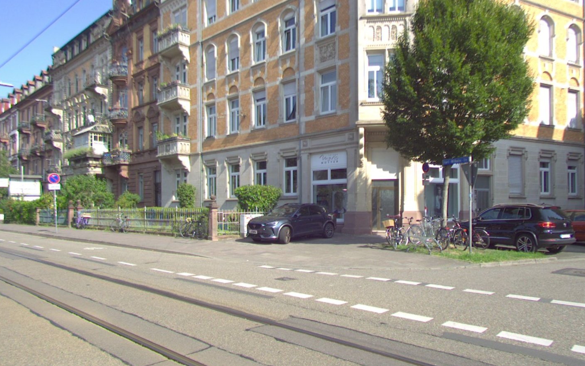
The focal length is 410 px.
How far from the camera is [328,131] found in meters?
20.6

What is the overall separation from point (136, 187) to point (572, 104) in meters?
32.5

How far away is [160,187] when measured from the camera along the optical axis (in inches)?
1282

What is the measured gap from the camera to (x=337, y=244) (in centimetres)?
1552

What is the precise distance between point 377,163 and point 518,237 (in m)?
7.53

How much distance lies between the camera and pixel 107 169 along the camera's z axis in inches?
1484

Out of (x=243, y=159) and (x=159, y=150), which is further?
(x=159, y=150)

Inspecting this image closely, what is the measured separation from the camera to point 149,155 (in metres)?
33.9

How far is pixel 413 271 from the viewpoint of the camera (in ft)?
31.4

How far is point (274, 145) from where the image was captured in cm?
2360

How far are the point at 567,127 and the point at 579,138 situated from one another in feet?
4.41

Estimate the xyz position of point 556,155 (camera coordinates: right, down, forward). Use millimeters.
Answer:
(15330, -1558, 23566)

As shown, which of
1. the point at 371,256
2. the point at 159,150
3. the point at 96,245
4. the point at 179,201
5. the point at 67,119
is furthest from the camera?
the point at 67,119

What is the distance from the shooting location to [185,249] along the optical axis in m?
14.7

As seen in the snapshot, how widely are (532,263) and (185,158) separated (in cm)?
2330

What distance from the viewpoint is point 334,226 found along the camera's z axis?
59.7 ft

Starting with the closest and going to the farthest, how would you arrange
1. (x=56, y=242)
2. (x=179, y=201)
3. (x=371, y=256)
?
1. (x=371, y=256)
2. (x=56, y=242)
3. (x=179, y=201)

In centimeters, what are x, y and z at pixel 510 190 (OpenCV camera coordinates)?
(1190, 38, 2211)

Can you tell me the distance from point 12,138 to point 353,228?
62631mm

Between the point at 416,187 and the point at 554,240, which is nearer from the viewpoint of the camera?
the point at 554,240

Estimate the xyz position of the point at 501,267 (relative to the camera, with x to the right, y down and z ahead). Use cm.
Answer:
(548, 214, 1056)

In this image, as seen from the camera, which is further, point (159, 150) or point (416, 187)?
point (159, 150)

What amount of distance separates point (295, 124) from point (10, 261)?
14481mm
